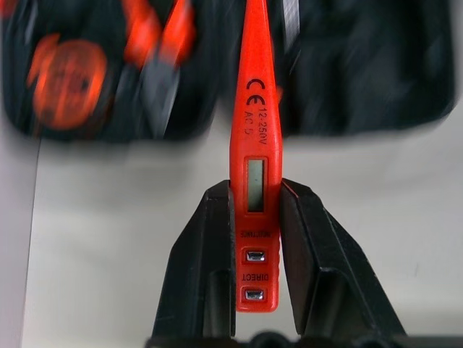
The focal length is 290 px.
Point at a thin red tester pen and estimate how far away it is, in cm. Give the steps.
Location: (256, 146)
Opposite edges: (230, 156), (281, 156)
Size in the image = 281 - 230 = 51 px
Real size: about 1.7 cm
Depth = focal length * real size / size in the image = 290 * 1.7 / 51 = 9.7 cm
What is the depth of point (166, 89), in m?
0.173
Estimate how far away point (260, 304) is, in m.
0.100
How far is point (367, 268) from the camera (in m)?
0.062
